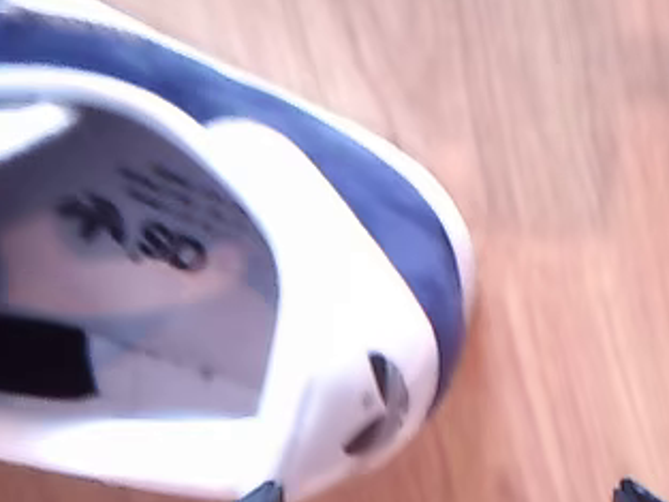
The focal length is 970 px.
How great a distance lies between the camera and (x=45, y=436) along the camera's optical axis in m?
0.203

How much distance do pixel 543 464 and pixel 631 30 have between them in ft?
0.355

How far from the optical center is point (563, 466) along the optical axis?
0.789 feet

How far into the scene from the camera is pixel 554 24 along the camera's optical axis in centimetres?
22.3

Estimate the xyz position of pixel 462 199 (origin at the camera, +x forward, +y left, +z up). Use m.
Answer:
(0.235, -0.031, 0.013)

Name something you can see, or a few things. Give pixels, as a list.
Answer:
- suede-like sneaker (99,293)

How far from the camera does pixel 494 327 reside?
0.783 feet

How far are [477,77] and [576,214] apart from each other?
0.131 ft

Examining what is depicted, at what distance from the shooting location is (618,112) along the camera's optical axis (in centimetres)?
22.2

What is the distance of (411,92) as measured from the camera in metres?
0.235

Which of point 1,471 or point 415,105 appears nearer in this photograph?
point 415,105

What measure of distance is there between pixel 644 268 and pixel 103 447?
0.128 meters

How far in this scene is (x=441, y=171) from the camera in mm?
236

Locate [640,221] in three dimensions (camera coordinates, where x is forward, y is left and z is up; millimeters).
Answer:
(224, -72, 7)

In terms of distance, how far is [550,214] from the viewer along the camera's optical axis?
230mm

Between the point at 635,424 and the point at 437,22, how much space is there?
0.109 m
